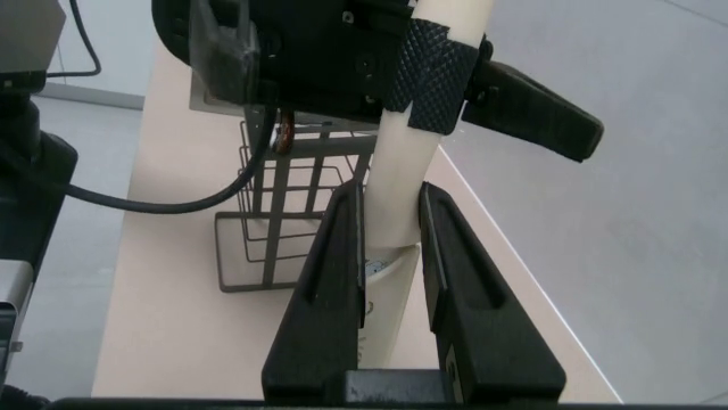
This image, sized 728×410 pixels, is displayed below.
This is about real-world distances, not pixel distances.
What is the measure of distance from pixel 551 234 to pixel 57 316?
4.548 ft

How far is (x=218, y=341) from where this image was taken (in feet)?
1.307

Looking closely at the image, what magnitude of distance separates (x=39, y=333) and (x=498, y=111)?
142.9 centimetres

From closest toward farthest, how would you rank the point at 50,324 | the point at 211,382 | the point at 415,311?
the point at 211,382 < the point at 415,311 < the point at 50,324

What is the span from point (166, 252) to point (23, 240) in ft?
0.530

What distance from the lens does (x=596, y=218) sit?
0.552 meters

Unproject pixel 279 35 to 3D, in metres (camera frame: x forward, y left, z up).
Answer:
(0.147, 0.033, 0.067)

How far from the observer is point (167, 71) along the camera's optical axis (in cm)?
76.4

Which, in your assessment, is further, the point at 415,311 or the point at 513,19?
the point at 513,19

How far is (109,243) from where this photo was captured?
1362 mm

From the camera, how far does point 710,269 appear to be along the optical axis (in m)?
0.432

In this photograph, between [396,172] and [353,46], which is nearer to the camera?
[396,172]

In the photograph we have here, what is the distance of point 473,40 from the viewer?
10.0 cm

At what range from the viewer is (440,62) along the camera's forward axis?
0.099 m

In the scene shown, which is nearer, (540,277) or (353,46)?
(353,46)

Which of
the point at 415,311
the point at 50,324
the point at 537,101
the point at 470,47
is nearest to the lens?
the point at 470,47

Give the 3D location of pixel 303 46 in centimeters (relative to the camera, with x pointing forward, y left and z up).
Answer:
(15.0, 2.4, 6.4)

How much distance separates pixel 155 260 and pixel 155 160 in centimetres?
19.4

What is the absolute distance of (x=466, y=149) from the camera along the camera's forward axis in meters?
0.807

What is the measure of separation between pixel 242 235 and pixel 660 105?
0.583m

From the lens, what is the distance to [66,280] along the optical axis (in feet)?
4.012

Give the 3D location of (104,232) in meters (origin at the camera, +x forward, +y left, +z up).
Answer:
(1.396, 0.976, -0.106)

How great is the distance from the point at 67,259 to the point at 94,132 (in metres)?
0.751
